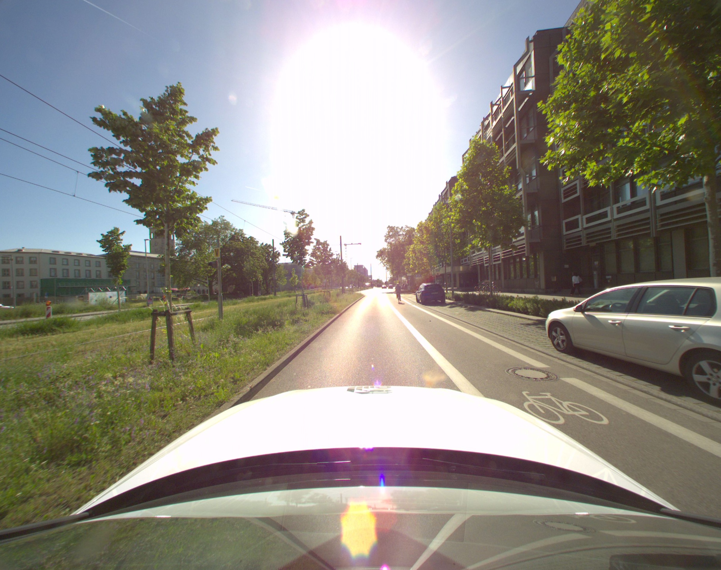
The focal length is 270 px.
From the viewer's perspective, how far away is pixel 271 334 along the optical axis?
25.6 feet

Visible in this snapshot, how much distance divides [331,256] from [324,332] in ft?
57.4

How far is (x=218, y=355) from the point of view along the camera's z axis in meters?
5.12

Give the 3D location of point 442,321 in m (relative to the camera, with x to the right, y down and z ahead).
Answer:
(3.28, 1.61, 11.44)

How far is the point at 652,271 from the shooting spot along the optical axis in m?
15.4

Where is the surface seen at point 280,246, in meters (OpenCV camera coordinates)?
(-5.18, -2.21, 16.35)

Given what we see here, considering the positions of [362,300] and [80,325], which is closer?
[80,325]

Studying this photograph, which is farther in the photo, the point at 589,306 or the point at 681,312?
the point at 589,306

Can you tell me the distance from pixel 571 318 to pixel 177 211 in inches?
331

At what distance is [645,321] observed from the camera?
13.2 ft

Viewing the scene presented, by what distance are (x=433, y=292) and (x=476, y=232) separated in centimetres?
697

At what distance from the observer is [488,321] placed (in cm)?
1077

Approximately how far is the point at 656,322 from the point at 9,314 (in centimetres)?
3789

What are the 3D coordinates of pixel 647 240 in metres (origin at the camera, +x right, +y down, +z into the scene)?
(16.60, -2.48, 15.90)

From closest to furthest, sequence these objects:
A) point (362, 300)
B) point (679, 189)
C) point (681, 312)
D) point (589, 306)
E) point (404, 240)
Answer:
1. point (681, 312)
2. point (589, 306)
3. point (679, 189)
4. point (362, 300)
5. point (404, 240)

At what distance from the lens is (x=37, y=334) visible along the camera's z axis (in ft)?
35.5

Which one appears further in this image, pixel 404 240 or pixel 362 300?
pixel 404 240

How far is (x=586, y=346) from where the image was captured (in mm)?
5127

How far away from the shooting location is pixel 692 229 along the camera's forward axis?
533 inches

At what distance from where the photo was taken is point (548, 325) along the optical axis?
621 cm

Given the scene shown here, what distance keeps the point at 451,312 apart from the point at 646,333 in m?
10.7

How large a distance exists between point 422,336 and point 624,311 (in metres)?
4.77

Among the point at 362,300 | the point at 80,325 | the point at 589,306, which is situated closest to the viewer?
the point at 589,306
